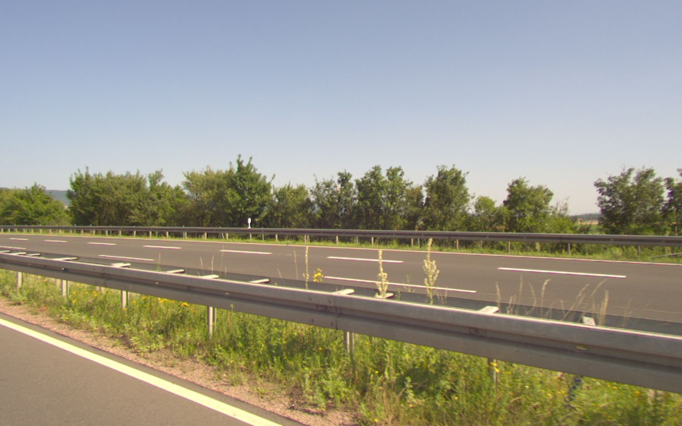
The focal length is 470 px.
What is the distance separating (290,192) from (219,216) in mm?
7316

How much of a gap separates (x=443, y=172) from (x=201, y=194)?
729 inches

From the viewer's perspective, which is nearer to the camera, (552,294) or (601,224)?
(552,294)

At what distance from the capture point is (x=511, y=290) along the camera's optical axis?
992 centimetres

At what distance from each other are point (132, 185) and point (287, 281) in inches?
1281

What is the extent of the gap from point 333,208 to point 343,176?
197cm

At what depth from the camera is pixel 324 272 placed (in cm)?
1353

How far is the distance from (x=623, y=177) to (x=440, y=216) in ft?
26.9

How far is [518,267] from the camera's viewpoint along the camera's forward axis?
13677mm

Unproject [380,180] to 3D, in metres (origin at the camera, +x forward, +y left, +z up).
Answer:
(25.62, -2.09, 1.70)

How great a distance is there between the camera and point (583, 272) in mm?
12496

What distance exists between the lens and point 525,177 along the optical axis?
23.8 m

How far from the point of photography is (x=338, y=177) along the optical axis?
27908mm

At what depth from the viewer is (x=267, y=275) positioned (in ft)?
42.4

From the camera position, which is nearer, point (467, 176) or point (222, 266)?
point (222, 266)

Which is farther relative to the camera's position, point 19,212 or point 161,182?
point 19,212

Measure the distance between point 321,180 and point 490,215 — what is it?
979cm

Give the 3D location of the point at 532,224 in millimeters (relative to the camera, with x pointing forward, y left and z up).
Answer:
(22055, -8752, -528)

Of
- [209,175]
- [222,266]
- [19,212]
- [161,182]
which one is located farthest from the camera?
[19,212]

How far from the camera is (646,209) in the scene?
68.4 feet

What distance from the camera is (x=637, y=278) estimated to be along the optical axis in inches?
451

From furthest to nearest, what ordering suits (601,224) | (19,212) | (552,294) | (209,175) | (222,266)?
1. (19,212)
2. (209,175)
3. (601,224)
4. (222,266)
5. (552,294)

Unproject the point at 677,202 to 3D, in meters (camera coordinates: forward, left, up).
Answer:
(21.19, -14.57, 0.47)
